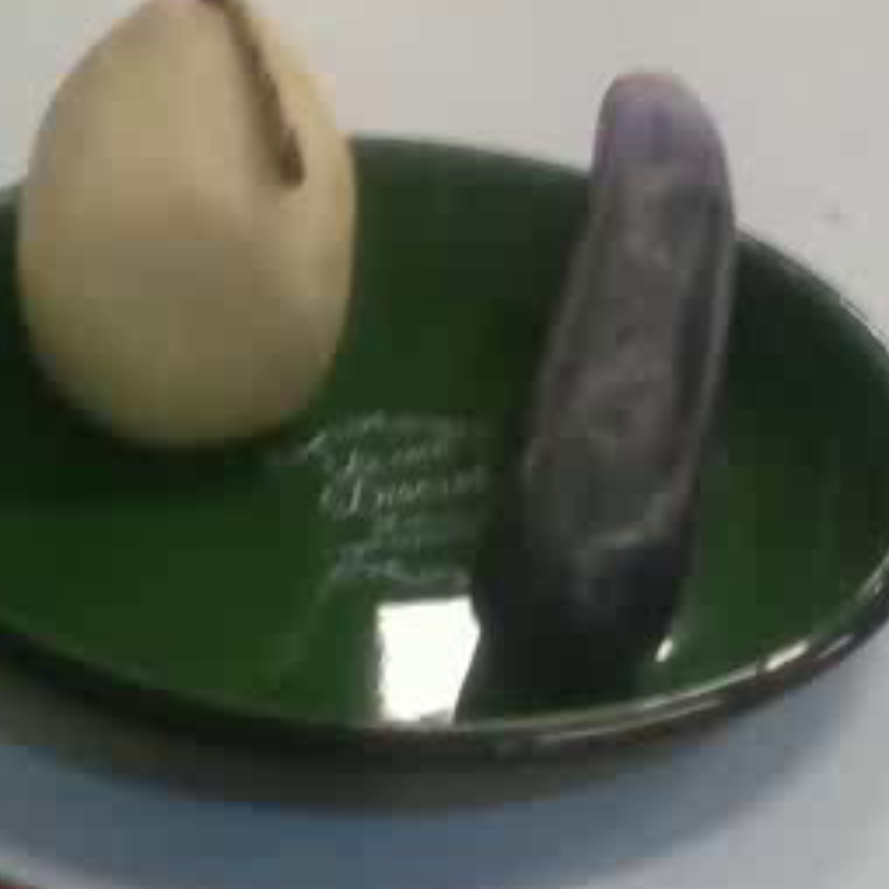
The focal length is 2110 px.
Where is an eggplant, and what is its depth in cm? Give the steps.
Location: (586, 544)
Edge pixels: (541, 355), (716, 404)
Size in pixels = √((716 - 541)² + (404 - 355)²) = 182 px
Physical size ≈ 3.6 cm
Depth = focal length × physical size / size in pixels = 2110 × 3.6 / 182 = 41.7 cm
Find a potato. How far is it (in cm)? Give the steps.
Location: (190, 194)
Edge pixels: (22, 215), (351, 215)
Size in pixels = 351 - 22 = 329 px
Physical size ≈ 6.5 cm
Depth = focal length × physical size / size in pixels = 2110 × 6.5 / 329 = 41.7 cm
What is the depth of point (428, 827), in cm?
37.4
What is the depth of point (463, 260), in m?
0.51
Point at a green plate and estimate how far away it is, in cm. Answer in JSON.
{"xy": [260, 596], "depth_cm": 41.8}
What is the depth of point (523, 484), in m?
0.40
